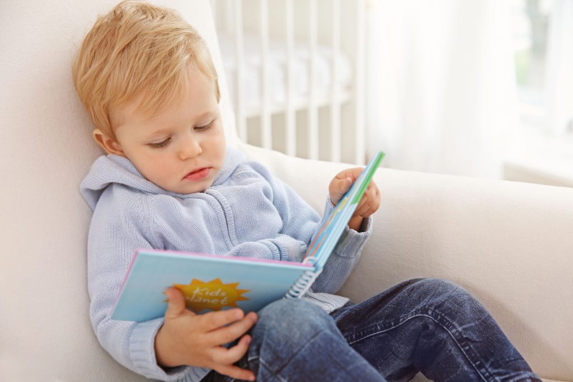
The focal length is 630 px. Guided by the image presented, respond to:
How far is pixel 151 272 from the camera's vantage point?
2.04 ft

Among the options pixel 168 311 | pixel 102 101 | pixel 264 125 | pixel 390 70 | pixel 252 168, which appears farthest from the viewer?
pixel 390 70

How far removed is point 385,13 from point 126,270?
1.60m

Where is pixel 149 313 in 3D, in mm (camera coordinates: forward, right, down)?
(719, -156, 140)

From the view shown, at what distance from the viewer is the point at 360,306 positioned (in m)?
0.88

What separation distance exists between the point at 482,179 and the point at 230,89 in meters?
0.94

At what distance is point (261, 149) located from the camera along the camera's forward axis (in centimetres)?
117

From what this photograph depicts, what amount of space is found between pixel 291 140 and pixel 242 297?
49.0 inches

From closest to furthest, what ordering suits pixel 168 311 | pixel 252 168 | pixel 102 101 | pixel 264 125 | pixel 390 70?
pixel 168 311
pixel 102 101
pixel 252 168
pixel 264 125
pixel 390 70

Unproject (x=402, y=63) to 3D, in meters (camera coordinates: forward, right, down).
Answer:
(2.09, 0.39, -0.42)

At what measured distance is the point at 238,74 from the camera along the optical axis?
173 centimetres

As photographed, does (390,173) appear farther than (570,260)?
Yes

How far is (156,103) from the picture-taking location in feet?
2.64

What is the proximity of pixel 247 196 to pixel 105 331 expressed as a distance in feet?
0.94

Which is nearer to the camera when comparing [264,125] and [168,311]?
[168,311]

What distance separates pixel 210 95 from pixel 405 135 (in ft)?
4.51

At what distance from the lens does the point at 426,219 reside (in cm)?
95

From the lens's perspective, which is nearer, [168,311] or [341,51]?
[168,311]

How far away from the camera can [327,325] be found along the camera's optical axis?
0.69 m

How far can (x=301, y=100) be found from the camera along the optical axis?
194cm

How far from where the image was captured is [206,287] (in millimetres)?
669

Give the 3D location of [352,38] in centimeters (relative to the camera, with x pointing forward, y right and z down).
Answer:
(201, 21, -49)

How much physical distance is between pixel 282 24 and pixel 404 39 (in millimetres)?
405
